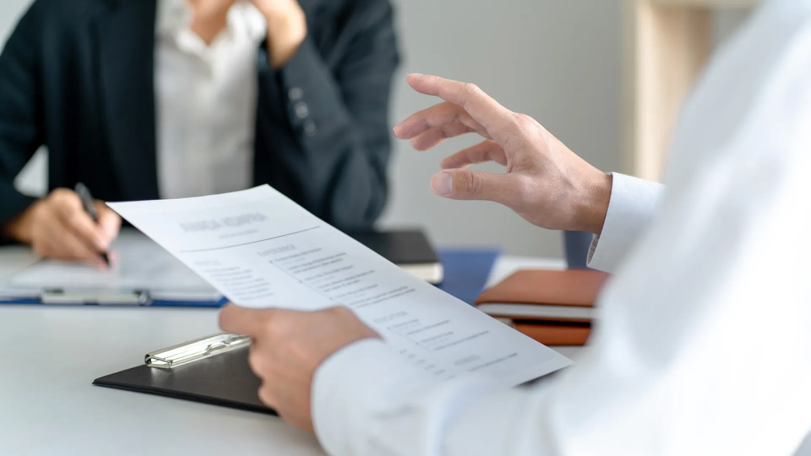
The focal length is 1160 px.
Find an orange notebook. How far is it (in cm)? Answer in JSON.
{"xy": [546, 303], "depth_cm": 91.1}
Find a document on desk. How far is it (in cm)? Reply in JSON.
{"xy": [329, 277], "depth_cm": 78.6}
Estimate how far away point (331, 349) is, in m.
0.705
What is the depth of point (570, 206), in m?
0.891
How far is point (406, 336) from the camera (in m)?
0.751
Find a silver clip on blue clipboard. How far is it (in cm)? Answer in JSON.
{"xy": [94, 298], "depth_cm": 105.1}
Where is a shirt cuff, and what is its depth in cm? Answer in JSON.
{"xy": [624, 220], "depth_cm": 89.5}
